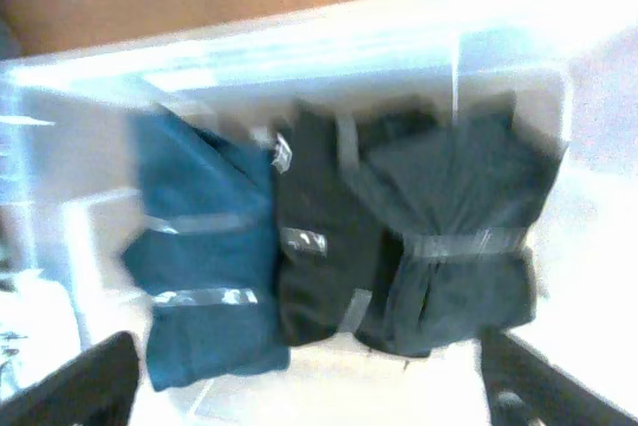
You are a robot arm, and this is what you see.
* **fingertips to the container @ (600,331) along approach axis:** 15.5 cm.
* **the container @ (600,331) left/right of gripper:** Right.
